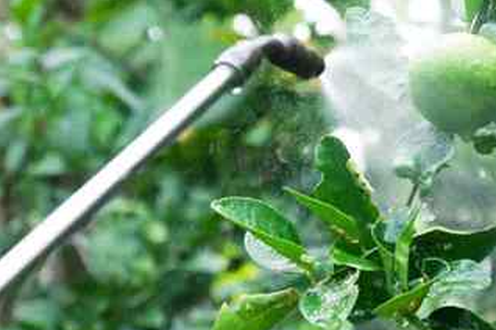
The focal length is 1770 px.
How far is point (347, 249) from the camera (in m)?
0.81
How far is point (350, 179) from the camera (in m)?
0.82
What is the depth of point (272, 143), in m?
0.94
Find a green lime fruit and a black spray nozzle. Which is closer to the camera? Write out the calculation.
Green lime fruit: pixel (460, 83), depth ≈ 79.4 cm
Black spray nozzle: pixel (275, 55), depth ≈ 99.3 cm
Compare the depths: 79.4 < 99.3
Closer to the camera: green lime fruit
